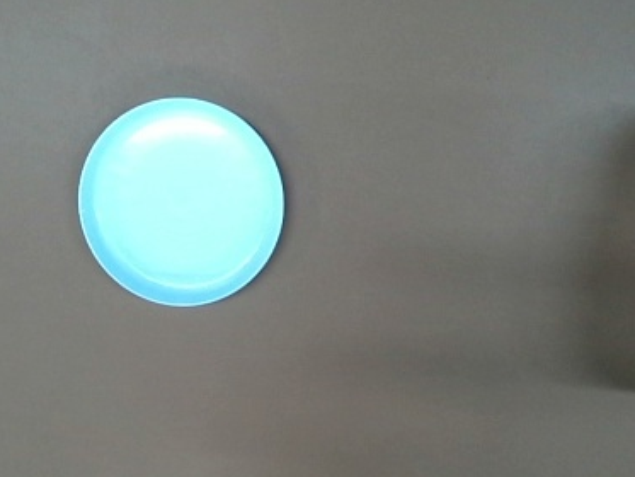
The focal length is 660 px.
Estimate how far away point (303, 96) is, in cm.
58.0
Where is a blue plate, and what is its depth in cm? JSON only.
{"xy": [183, 198], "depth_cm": 59.9}
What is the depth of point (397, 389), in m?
0.631
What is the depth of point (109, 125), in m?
0.594
